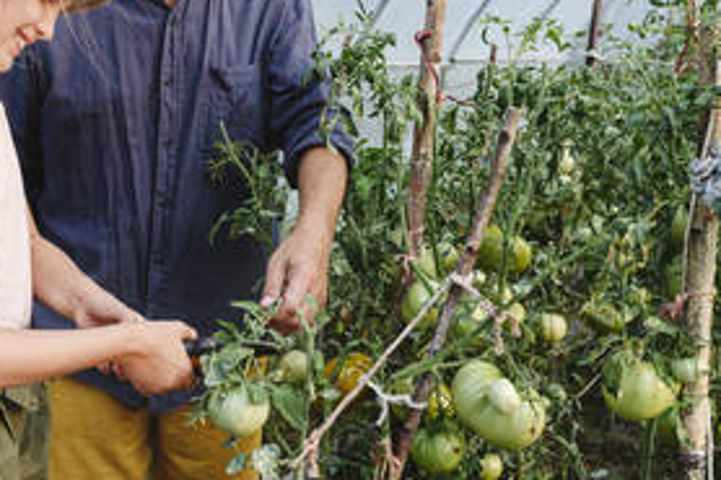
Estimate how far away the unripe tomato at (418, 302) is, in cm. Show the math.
Opposite edges: (421, 279), (422, 324)
Real size ≈ 7.3 cm
Size in the image = √((422 - 421)² + (324 - 279)²) = 45 px
Focal length ≈ 900 px
Distance from the camera = focal length × real size / size in the image = 900 × 7.3 / 45 = 146.0 cm
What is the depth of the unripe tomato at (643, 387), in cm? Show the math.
Opposite edges: (620, 366), (663, 414)
Real size ≈ 9.0 cm
Size in the image = √((663 - 620)² + (414 - 366)²) = 64 px
Distance from the camera = focal length × real size / size in the image = 900 × 9.0 / 64 = 126.6 cm
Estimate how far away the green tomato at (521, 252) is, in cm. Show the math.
Opposite edges: (518, 236), (521, 272)
Real size ≈ 6.9 cm
Size in the image = √((521 - 518)² + (272 - 236)²) = 36 px
Distance from the camera = focal length × real size / size in the image = 900 × 6.9 / 36 = 172.5 cm
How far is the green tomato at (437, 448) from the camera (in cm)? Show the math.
Opposite edges: (410, 450), (465, 450)
Real size ≈ 8.5 cm
Size in the image = 465 - 410 = 55 px
Distance from the camera = focal length × real size / size in the image = 900 × 8.5 / 55 = 139.1 cm
